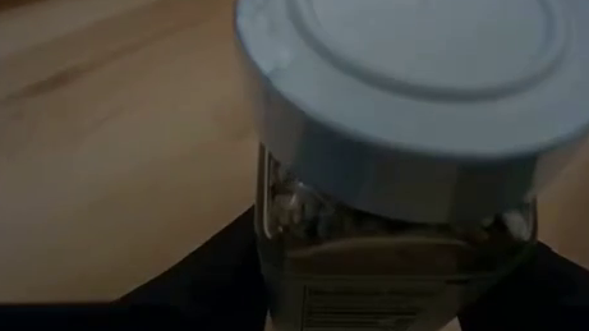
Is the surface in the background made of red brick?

No, it looks like light wood.

Depth estimate for the spot at (50, 139), please. Use centimeters.

Approx. 15.5 centimetres

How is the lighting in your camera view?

Dim, with dark shadows near the bottom.

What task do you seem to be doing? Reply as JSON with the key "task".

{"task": "gripping or moving a lidded jar"}

Give me the depth of the spot at (332, 275). Use centimeters.

Approx. 6.3 centimetres

Looking at this photo, what's the depth of the white-lidded spice jar at (415, 109), in centimeters?

Approx. 4.2 centimetres

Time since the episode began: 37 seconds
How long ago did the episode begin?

37 seconds ago

Is the spot at (174, 212) located more distant from the camera compared to the spot at (461, 231)? (Y/N)

Y

